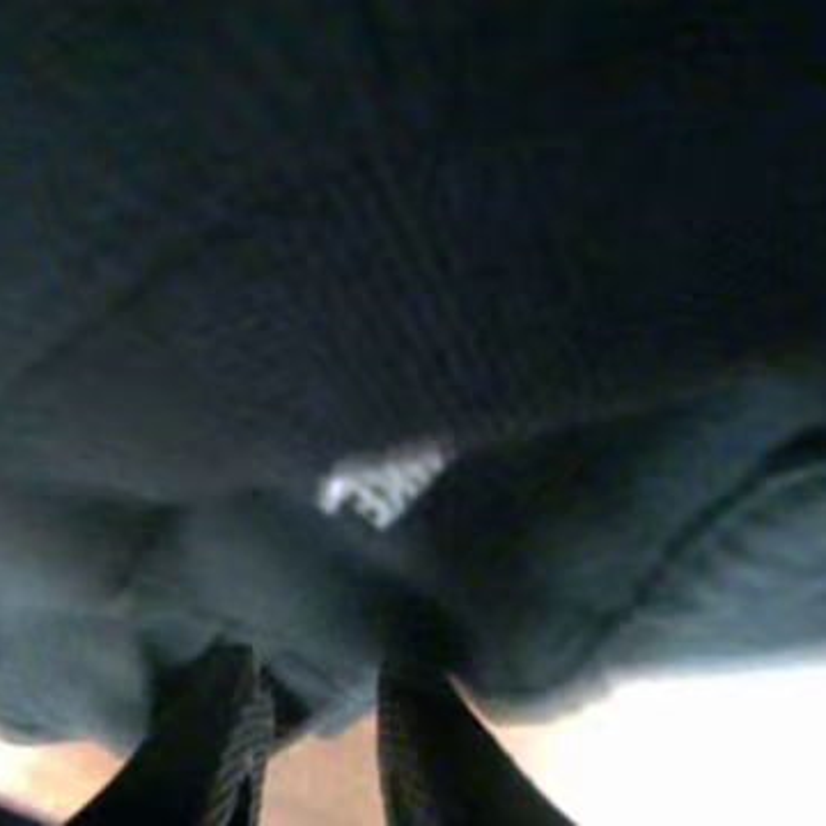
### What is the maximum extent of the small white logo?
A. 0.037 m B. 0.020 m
B

